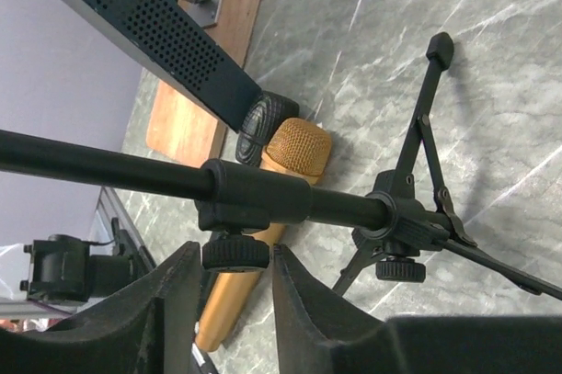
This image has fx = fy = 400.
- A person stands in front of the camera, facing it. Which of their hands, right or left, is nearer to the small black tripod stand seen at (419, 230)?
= left
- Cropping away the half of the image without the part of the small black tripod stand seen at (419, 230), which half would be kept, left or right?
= right
